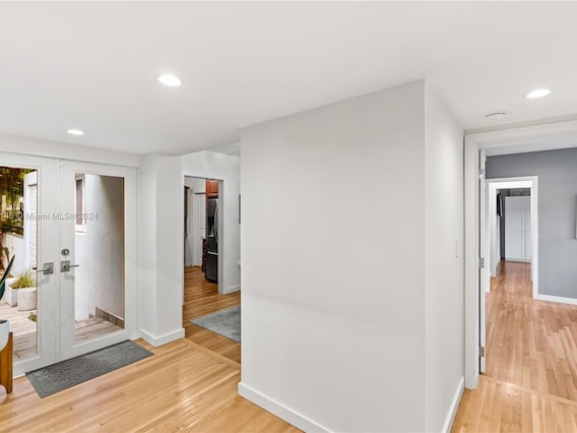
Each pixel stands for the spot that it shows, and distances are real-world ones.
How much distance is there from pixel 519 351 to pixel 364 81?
11.4ft

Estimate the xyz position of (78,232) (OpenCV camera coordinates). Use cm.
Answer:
(-227, 17, 337)

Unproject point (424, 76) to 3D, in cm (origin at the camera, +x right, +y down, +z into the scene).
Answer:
(71, -73, 160)

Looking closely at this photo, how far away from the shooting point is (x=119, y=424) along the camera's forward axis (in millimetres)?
2297

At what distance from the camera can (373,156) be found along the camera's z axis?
6.03 feet

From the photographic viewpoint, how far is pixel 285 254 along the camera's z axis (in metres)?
2.30

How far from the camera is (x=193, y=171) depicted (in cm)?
492

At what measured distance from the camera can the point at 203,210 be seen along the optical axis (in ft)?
25.7

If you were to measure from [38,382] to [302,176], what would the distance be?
3.05m

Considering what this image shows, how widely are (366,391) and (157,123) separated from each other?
2.43 metres

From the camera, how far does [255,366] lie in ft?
8.30

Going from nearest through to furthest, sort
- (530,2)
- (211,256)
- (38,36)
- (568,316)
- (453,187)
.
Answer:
(530,2) → (38,36) → (453,187) → (568,316) → (211,256)

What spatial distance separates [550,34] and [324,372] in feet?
6.98

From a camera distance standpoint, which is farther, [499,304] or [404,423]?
[499,304]

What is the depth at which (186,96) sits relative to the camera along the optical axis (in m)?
1.88

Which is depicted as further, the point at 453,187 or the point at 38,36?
the point at 453,187

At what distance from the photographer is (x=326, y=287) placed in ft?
6.76

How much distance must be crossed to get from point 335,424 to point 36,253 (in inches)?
124

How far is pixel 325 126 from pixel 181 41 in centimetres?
105

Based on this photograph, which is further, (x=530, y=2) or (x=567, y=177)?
(x=567, y=177)

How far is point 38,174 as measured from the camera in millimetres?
3067

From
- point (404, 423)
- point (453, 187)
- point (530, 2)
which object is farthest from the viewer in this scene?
point (453, 187)

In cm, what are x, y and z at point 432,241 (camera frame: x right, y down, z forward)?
(82, 14, 175)
